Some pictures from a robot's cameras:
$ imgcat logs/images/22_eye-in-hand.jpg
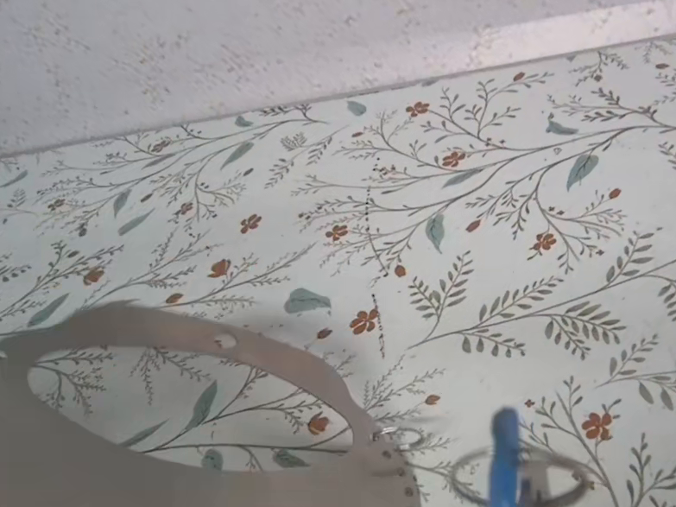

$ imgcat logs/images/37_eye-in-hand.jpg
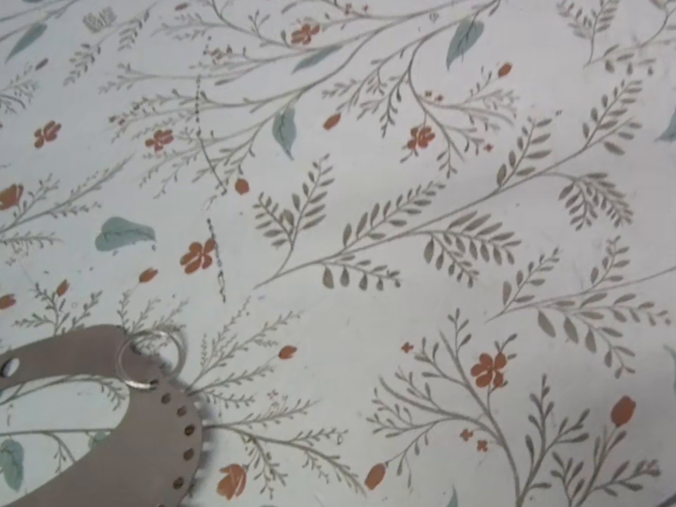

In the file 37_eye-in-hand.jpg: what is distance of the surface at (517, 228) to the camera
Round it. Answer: Estimated at 22cm.
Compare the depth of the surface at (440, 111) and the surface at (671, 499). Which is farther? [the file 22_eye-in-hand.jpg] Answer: The farther one is the surface at (440, 111).
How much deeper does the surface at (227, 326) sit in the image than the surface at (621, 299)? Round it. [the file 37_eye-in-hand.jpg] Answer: by 7cm
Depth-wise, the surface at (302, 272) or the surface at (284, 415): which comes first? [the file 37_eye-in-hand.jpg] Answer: Should be the surface at (284, 415).
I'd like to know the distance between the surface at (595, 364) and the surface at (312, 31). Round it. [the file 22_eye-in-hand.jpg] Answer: Straight line: 40cm.
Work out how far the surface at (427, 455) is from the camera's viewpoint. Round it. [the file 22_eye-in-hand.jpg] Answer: I'd say 25cm.
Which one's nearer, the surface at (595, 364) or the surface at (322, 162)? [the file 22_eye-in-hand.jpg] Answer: Should be the surface at (595, 364).
